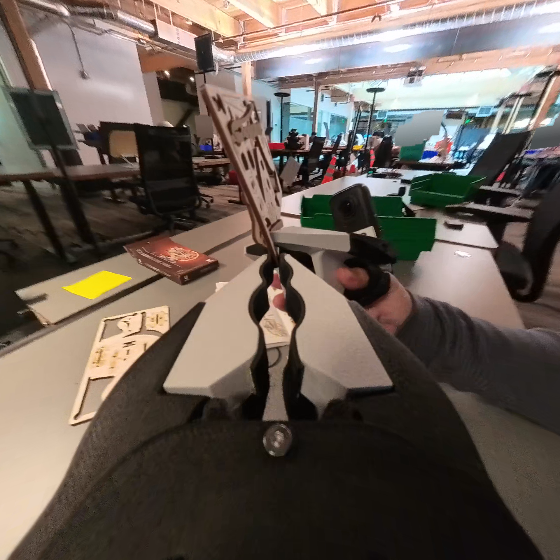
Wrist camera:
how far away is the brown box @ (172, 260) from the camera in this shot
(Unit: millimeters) 482mm.
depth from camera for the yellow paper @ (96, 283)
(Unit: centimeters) 44.0cm.
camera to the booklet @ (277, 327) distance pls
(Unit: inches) 13.4in.
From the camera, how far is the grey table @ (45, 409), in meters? 0.235m.
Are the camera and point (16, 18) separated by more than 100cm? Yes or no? Yes.
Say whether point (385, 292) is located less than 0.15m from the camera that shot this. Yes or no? No.
